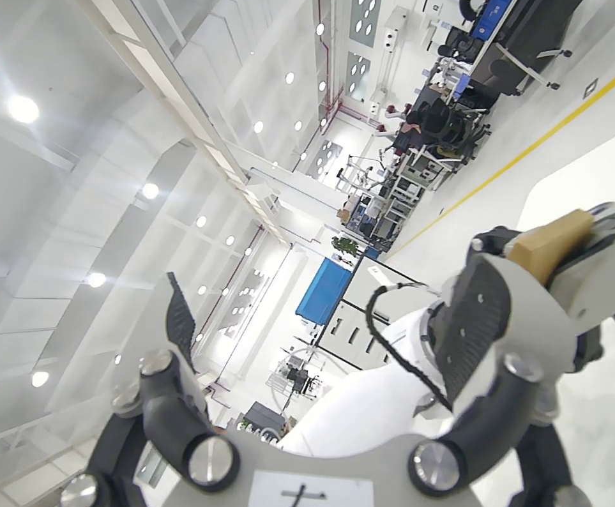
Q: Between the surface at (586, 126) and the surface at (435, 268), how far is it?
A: 1.89 meters
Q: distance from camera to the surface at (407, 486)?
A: 0.05 meters
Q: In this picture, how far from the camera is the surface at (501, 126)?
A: 3.54 meters
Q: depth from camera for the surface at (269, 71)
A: 4.67 meters
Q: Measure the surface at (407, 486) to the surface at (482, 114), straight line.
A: 5.44 meters
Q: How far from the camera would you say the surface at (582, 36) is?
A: 2.37 meters
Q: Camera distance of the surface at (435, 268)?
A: 3.38 meters
